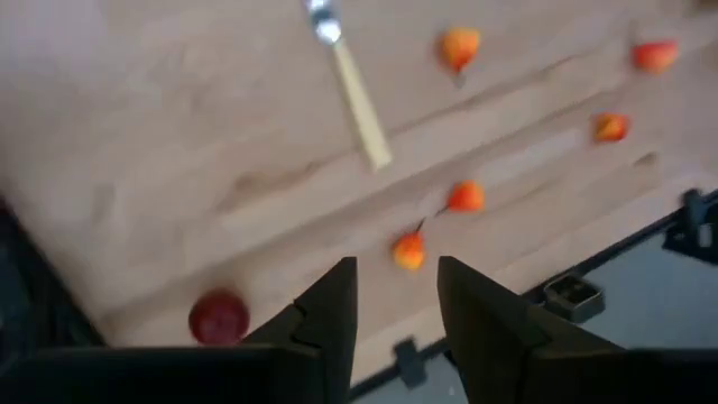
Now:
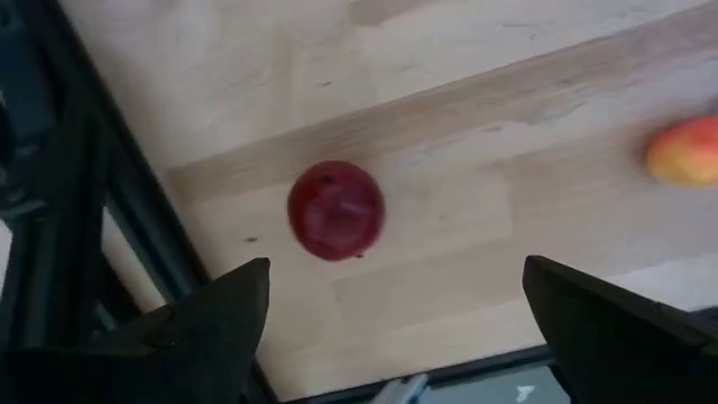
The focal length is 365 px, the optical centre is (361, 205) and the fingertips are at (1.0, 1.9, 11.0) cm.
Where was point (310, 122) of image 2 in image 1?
[198, 268]
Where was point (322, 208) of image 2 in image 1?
[211, 320]
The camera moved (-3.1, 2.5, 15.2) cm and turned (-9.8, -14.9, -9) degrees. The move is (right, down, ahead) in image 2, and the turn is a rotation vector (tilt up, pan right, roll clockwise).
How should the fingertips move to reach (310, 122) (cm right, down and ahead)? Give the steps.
Same point in image 1: (198, 268)
Lens distortion: small
Without the rotation = (198, 268) rotated by (9.8, 14.9, 9) degrees = (301, 186)
Parallax in y = 186 − 122 = 64 px
Pixels from centre = 186 − 205 = -19 px
Depth = (focal length × move down − pixels from centre × move ahead) / parallax = (365 × 2.5 − (-19) × 15.2) / 64 = (912.5 − (-288.8)) / 64 = 1201.3 / 64 = 18.8 cm
Right of the camera = (x − centre x) × depth / focal length = (310 − 361) × 18.8 / 365 = -2.6 cm
Down from the camera = (y − centre y) × depth / focal length = (122 − 205) × 18.8 / 365 = -4.3 cm
From the fingertips = (right, down, depth) − fingertips = (-2.6, -4.3, 18.8) − (1.0, 1.9, 11.0) = (-3.6, -6.2, 7.8) cm
Between the fingers? no
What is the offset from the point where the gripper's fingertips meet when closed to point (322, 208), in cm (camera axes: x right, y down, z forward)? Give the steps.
Same point in image 1: (211, 320)
Lens distortion: small, but there's too little parallax to triangulate reliably
Estimated depth ≈ 16.3 cm
Right of the camera = (x − centre x) × depth / focal length = (322 − 361) × 16.3 / 365 = -1.7 cm
Down from the camera = (y − centre y) × depth / focal length = (208 − 205) × 16.3 / 365 = 0.1 cm
From the fingertips = (right, down, depth) − fingertips = (-1.7, 0.1, 16.3) − (1.0, 1.9, 11.0) = (-2.7, -1.8, 5.3) cm
Between the fingers? no
